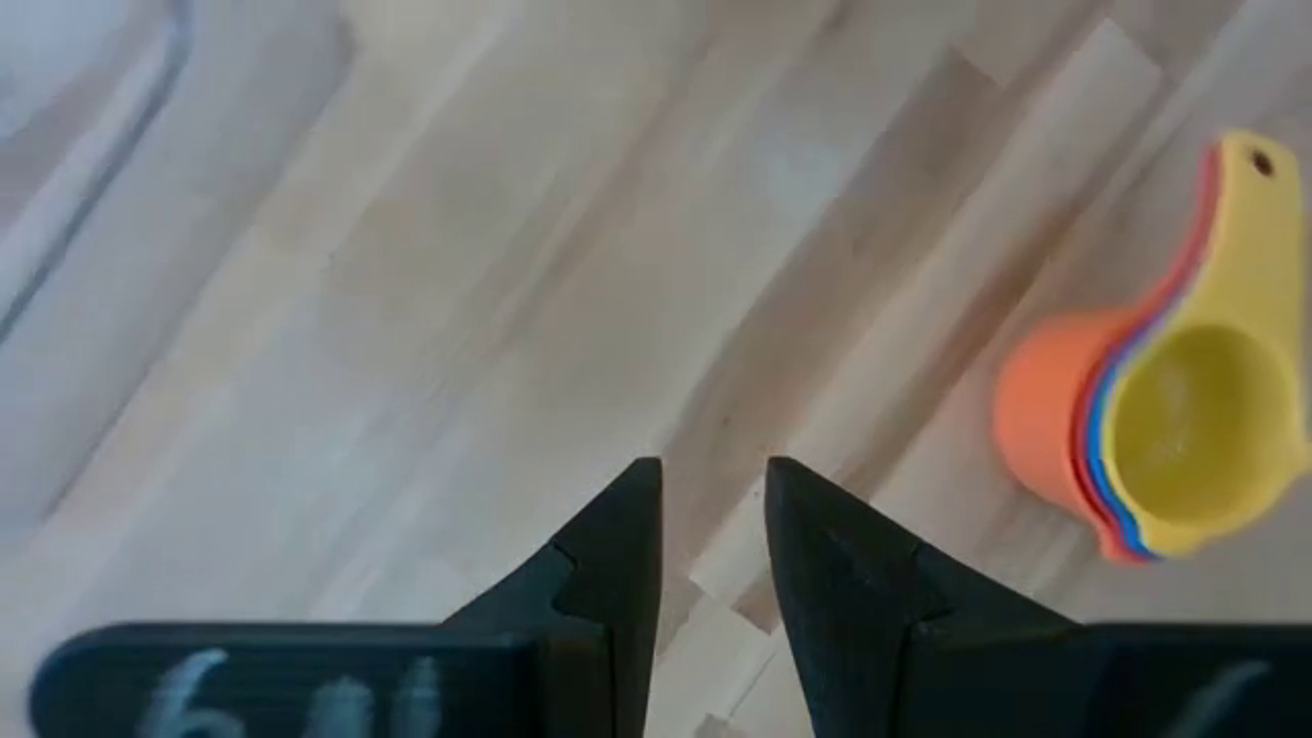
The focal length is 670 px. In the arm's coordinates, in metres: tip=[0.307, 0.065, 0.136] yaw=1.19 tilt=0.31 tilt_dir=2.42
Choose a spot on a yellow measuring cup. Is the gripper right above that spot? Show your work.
Yellow measuring cup: pixel (1204, 439)
Where the gripper would land: (647, 404)
Offset right in the picture ≈ 0.201 m
Offset up in the picture ≈ -0.013 m
Picture right, in the arm's axes = (cos(yaw), sin(yaw)) = (cos(1.19), sin(1.19)) = (0.372, 0.928)
Picture up, in the arm's axes = (-sin(yaw), cos(yaw)) = (-0.928, 0.372)
Move = offset right × picture right + offset up × picture up = 0.201 × (0.372, 0.928) + (-0.013) × (-0.928, 0.372) = (0.087, 0.182) m
Goal = tip + move = (0.307, 0.065) + (0.087, 0.182) = (0.394, 0.247) m
Length of the move = √(0.087² + 0.182²) = 0.202 m
Lined up (within 0.02 m)? 0.202 ≥ 0.02, so no
